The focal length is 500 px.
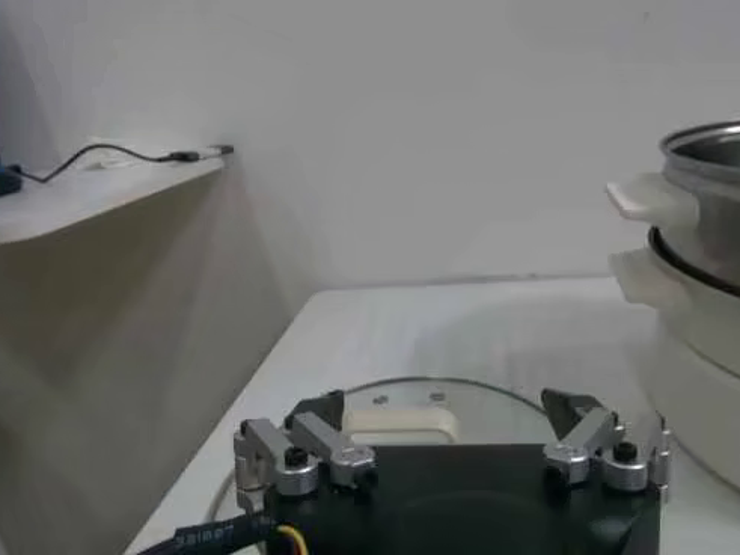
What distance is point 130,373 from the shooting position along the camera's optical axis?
3.019ft

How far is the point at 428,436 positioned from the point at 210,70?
587 millimetres

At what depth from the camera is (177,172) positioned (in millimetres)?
628

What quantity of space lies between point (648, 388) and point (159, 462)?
2.979 ft

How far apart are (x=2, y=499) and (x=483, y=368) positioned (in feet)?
3.876

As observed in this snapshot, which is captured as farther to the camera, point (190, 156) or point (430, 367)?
point (190, 156)

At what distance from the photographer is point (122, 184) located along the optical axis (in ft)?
1.892

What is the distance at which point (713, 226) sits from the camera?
0.275 m

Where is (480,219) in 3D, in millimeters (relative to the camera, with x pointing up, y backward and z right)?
(80, -674, 152)

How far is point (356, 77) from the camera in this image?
0.646m

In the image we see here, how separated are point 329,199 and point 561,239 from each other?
329 mm

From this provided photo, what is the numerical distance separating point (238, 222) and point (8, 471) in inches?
31.99

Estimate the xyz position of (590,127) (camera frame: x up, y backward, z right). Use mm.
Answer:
(188, -598, 276)

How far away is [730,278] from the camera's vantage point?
0.891ft

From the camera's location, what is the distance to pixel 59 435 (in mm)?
1021

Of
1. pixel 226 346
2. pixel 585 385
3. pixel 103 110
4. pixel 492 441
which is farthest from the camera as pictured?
pixel 226 346

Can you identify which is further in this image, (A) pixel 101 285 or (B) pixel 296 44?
(A) pixel 101 285

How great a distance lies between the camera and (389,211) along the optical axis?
2.301 feet

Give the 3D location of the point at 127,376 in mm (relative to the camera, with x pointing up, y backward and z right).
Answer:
(-176, -923, -430)

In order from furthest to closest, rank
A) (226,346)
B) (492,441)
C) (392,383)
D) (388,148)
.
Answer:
(226,346), (388,148), (392,383), (492,441)

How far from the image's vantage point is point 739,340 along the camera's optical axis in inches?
10.79

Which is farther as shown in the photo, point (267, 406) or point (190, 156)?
point (190, 156)

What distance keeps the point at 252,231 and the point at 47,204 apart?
287 millimetres
